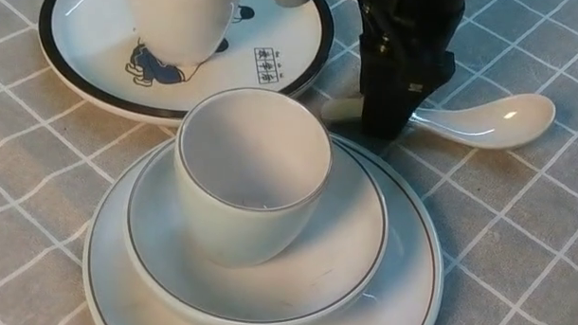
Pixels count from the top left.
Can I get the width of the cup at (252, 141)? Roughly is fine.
About 7 cm.
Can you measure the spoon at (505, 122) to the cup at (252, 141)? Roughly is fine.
It's about 19 cm.
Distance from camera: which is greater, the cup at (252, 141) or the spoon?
The spoon, by depth.
